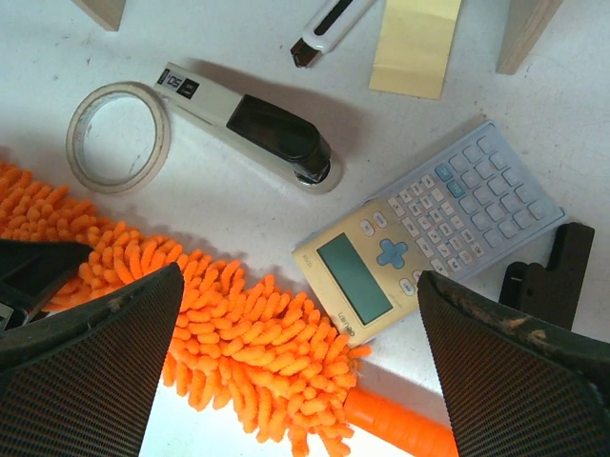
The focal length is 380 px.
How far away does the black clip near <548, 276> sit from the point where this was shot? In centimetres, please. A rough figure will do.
23 cm.
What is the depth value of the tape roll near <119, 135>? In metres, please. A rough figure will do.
0.32 m.
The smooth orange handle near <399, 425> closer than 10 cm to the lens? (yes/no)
No.
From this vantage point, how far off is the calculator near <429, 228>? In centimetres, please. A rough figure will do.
25 cm.
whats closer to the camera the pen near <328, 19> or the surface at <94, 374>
The surface at <94, 374>.
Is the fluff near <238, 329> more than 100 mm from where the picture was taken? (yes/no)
Yes.
